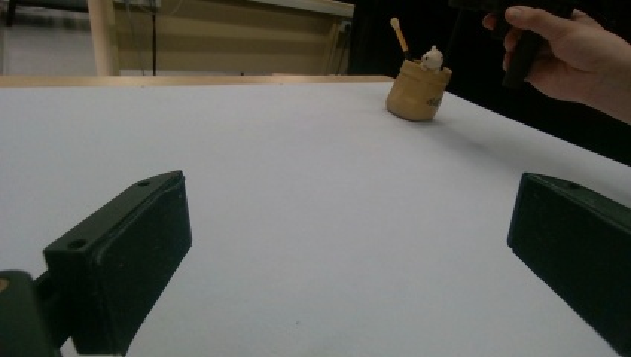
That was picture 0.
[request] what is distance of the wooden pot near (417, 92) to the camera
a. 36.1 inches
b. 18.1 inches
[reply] b
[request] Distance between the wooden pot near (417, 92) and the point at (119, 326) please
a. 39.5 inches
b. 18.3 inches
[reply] b
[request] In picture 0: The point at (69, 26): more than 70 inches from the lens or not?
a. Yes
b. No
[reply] a
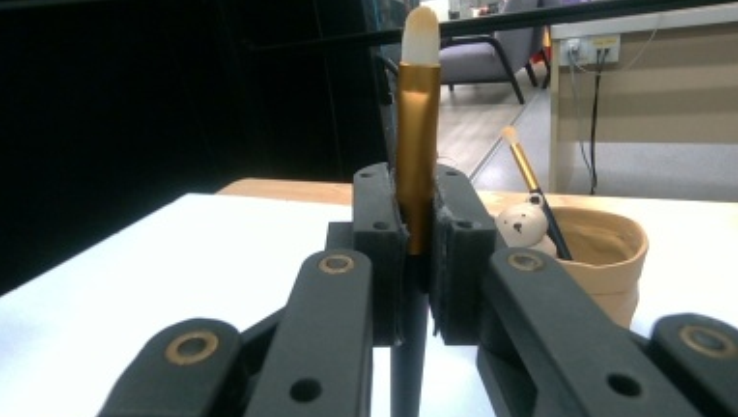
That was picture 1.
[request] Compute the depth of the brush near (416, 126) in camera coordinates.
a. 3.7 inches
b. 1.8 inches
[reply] a
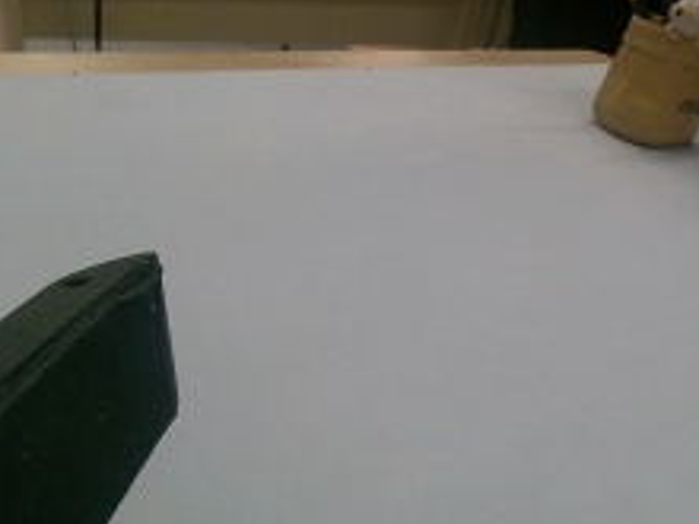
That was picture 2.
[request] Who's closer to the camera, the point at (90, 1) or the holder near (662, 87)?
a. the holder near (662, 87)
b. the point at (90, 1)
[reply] a
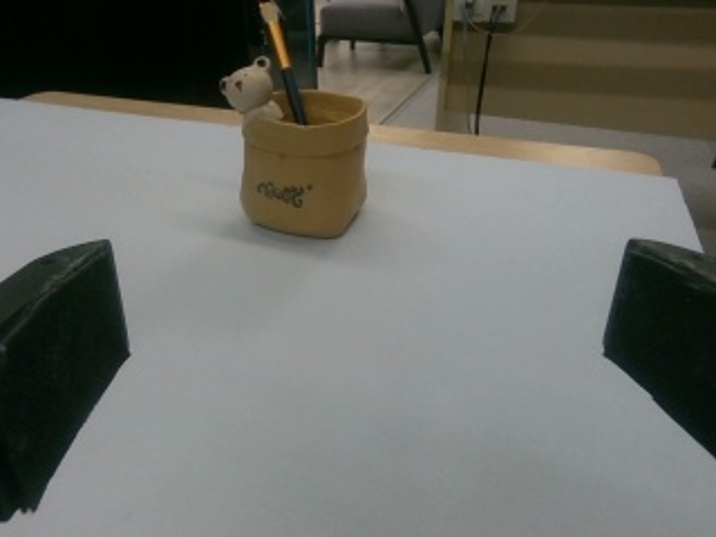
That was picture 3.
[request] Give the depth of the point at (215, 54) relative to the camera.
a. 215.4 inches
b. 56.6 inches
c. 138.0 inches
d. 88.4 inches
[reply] b
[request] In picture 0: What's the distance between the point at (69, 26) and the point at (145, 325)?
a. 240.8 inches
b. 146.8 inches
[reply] b
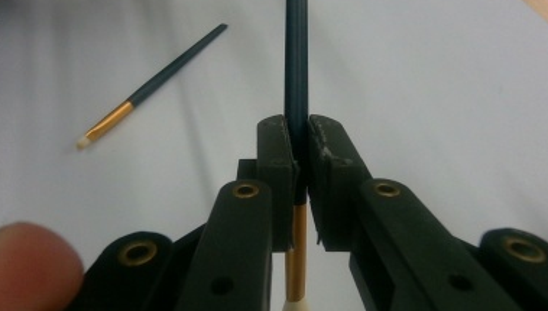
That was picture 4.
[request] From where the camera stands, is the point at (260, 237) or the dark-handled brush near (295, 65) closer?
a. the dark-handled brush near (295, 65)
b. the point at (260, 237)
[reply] b
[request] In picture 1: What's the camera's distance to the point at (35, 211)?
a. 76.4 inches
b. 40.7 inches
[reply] b
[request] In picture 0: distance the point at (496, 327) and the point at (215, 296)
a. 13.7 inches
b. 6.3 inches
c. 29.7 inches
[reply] b
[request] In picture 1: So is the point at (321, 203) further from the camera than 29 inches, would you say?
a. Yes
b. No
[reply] b
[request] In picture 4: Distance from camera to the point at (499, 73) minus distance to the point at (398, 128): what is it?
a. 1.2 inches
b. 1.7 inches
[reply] b
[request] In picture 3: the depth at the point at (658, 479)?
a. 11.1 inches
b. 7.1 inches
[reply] b
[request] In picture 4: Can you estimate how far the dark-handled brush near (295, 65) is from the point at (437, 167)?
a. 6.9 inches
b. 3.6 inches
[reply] a
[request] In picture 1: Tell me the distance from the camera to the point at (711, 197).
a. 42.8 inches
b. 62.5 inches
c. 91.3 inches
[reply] b
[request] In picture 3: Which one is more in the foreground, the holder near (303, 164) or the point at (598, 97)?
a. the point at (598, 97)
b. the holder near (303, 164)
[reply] b
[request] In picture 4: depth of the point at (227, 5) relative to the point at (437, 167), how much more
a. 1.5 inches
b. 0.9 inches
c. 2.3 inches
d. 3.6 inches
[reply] c
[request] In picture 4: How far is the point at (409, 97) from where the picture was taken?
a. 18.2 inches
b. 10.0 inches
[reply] b
